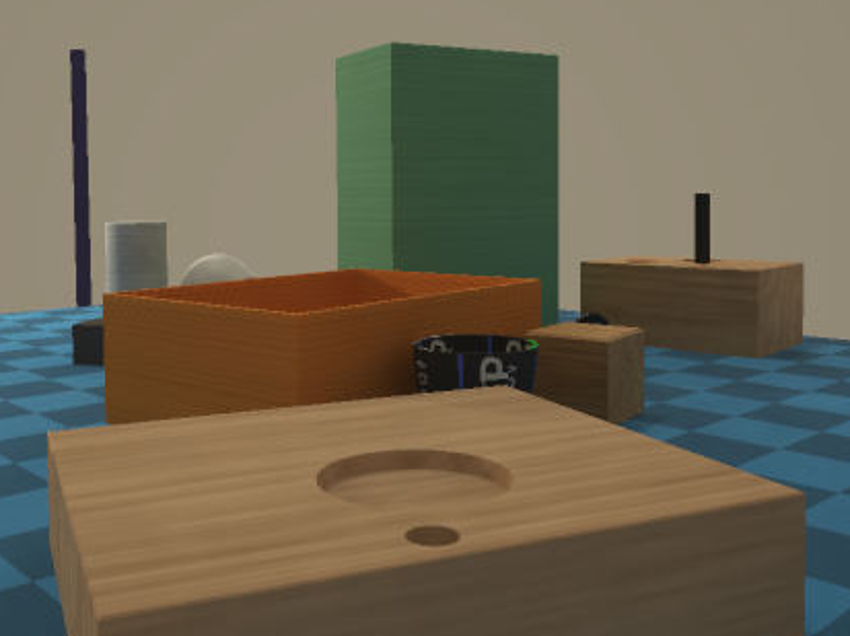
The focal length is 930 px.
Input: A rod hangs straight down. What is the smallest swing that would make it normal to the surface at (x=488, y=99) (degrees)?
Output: about 90 deg
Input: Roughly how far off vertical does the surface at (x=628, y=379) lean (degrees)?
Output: about 0 deg
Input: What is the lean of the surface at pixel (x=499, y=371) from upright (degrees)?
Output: about 6 deg
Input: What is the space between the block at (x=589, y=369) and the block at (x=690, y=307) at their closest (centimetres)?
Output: about 17.6 centimeters
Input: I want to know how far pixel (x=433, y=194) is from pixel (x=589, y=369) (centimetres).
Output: about 18.7 centimeters
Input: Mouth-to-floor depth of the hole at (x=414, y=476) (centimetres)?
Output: about 0.5 centimeters
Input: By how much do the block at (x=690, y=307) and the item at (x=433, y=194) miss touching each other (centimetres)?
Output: about 4.0 centimeters
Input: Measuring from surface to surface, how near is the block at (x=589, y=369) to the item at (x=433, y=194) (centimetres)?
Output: about 12.4 centimeters
